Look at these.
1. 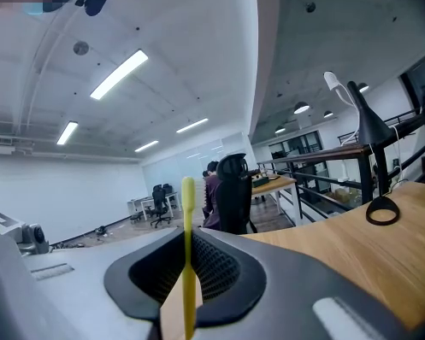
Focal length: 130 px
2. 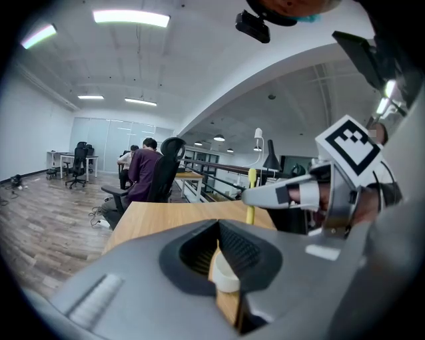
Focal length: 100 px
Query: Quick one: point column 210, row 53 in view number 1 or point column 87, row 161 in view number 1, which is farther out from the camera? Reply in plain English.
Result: point column 87, row 161 in view number 1
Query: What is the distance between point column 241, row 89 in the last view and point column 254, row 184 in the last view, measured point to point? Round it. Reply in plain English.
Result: Roughly 1.6 meters.
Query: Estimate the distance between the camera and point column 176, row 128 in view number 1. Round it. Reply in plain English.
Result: Its depth is about 5.1 meters.
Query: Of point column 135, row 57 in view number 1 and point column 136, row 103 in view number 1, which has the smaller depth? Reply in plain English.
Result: The closer one is point column 135, row 57 in view number 1.
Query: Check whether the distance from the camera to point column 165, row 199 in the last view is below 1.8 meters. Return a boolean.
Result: True
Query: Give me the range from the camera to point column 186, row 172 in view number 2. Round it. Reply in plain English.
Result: 1.7 meters.
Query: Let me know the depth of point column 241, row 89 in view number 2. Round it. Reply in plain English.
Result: The depth is 1.2 meters.
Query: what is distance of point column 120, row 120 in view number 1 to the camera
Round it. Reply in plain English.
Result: Close to 3.3 meters.
